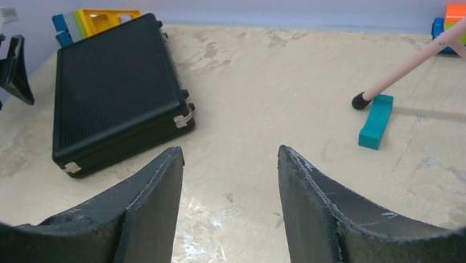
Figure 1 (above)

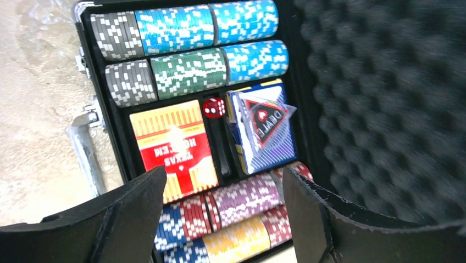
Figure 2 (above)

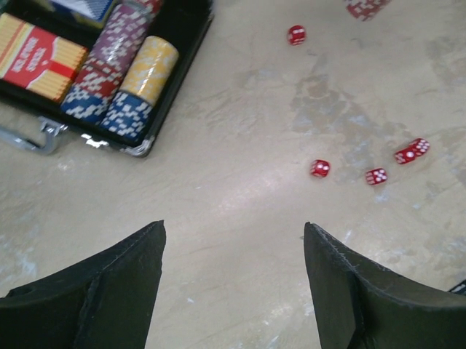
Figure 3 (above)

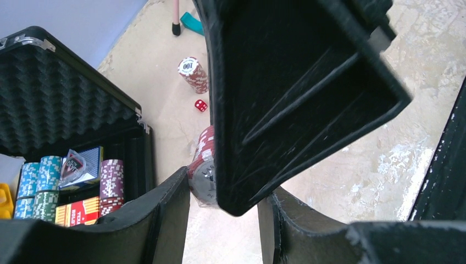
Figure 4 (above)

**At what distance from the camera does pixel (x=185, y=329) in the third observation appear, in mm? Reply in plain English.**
Measured from the camera, pixel (x=185, y=329) in the third observation is 337 mm away.

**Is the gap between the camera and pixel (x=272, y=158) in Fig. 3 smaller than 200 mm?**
No

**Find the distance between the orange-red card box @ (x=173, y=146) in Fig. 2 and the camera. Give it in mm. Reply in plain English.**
The z-distance from the camera to the orange-red card box @ (x=173, y=146) in Fig. 2 is 229 mm.

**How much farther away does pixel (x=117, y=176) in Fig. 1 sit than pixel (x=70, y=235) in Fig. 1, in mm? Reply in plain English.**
Measured from the camera, pixel (x=117, y=176) in Fig. 1 sits behind pixel (x=70, y=235) in Fig. 1 by 474 mm.

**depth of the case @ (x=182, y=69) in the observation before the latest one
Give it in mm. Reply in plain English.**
Judging by eye, the case @ (x=182, y=69) in the observation before the latest one is 354 mm from the camera.

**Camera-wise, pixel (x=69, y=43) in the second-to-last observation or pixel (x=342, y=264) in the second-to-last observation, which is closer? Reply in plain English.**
Between pixel (x=69, y=43) in the second-to-last observation and pixel (x=342, y=264) in the second-to-last observation, the one that comes first in depth is pixel (x=342, y=264) in the second-to-last observation.

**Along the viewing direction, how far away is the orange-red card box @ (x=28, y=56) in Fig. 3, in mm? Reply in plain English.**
The distance from the camera to the orange-red card box @ (x=28, y=56) in Fig. 3 is 335 mm.

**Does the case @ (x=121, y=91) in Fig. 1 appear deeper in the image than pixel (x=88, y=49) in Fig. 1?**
No

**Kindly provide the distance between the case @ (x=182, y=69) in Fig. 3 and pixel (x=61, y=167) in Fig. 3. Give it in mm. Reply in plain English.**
In the real scene, the case @ (x=182, y=69) in Fig. 3 and pixel (x=61, y=167) in Fig. 3 are separated by 171 mm, point to point.

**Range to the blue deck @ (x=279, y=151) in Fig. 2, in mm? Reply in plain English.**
The depth of the blue deck @ (x=279, y=151) in Fig. 2 is 268 mm.

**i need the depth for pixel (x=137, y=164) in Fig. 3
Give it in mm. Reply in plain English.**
The camera is separated from pixel (x=137, y=164) in Fig. 3 by 361 mm.

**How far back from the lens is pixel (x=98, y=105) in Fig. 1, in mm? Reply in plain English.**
The distance from the camera to pixel (x=98, y=105) in Fig. 1 comes out to 537 mm.

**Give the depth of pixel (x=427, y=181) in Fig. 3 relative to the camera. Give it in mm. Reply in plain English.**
From where the picture was taken, pixel (x=427, y=181) in Fig. 3 is about 388 mm away.

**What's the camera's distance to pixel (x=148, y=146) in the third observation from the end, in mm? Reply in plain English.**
The range from the camera to pixel (x=148, y=146) in the third observation from the end is 221 mm.

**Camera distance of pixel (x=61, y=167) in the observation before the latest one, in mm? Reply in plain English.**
The camera is separated from pixel (x=61, y=167) in the observation before the latest one by 354 mm.

